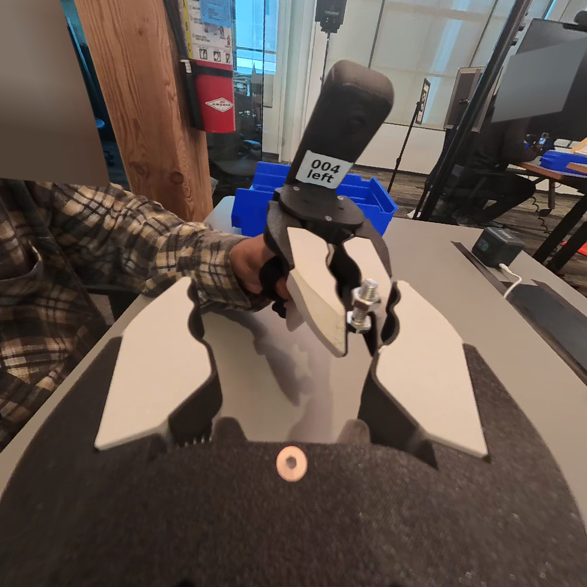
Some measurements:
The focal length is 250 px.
What is the true 3D distance from the spot at <108, 100> to the silver hexagonal nut at <366, 298> (mm)? Just the number. 794
How much more distant than the silver hexagonal nut at <366, 298> is the spot at <550, 190> (mm)? Just the number. 3298
I want to know how far the spot at <319, 496> is from the camera. (in mm) Just the number. 45
distance from camera to the spot at <108, 100> (mm)? Just the number. 576
Need depth of the spot at <470, 252> from the camera. (in mm) Just the number. 563
Need depth of the spot at <175, 583> from the camera. (in mm) Just the number. 36
the depth at the spot at <378, 209> (mm)? Just the number. 428
